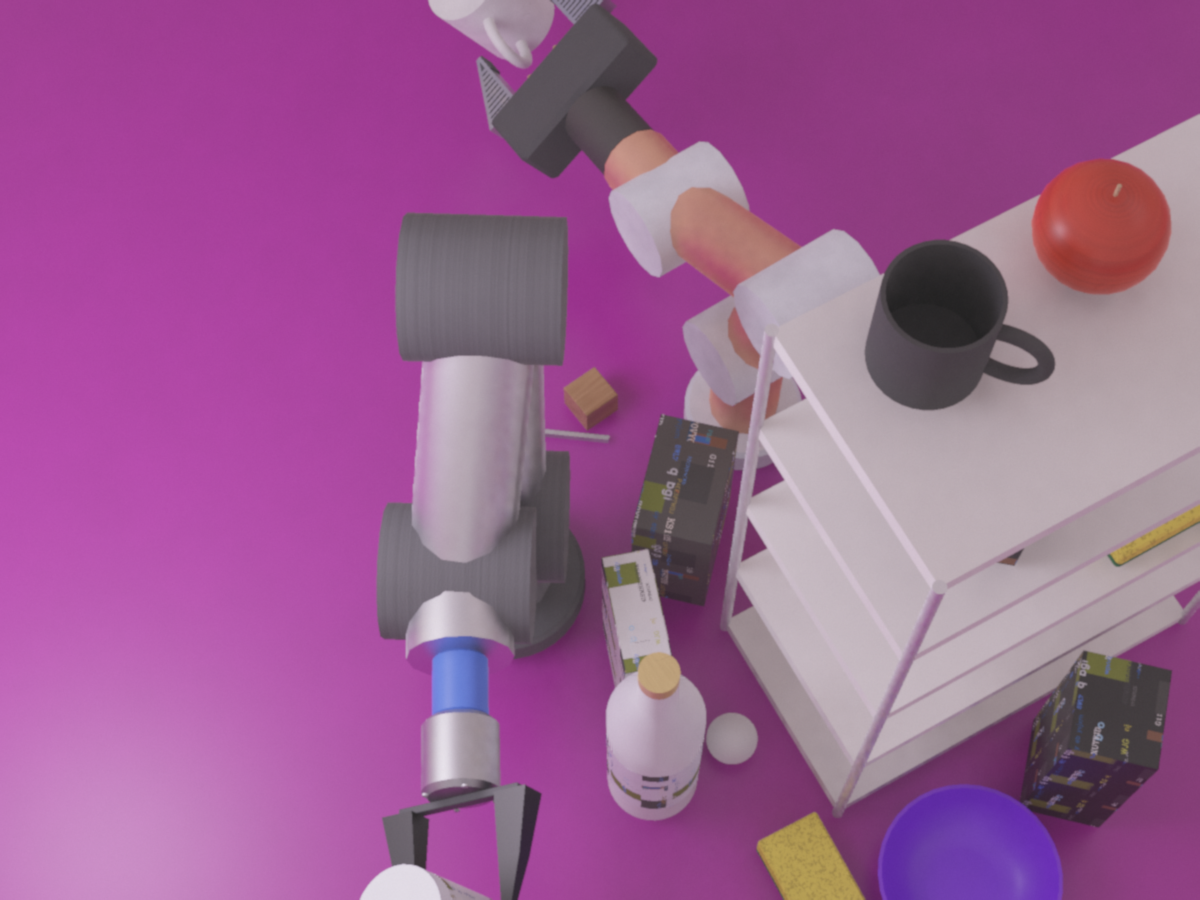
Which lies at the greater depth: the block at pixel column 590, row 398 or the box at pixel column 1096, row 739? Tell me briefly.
I'd go with the block.
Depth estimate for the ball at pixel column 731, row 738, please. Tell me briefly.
About 1.63 m from the camera.
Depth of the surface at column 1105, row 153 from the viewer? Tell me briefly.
I'd say 1.90 m.
